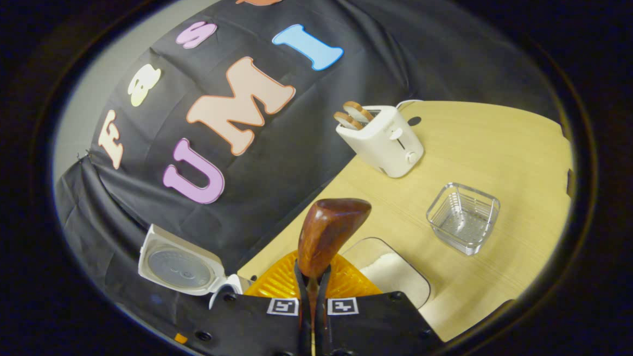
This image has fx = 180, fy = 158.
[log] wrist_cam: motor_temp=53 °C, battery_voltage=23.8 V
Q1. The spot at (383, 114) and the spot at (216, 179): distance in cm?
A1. 65.8

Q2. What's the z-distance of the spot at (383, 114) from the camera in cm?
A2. 36.4

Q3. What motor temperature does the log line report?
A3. The log line reports a motor temperature of 53 °C.

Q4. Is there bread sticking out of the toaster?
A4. Yes, slices of bread are sticking out of the top of the toaster.

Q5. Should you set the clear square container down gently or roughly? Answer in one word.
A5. Gently

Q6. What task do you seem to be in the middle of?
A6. Moving a brown wooden-looking object

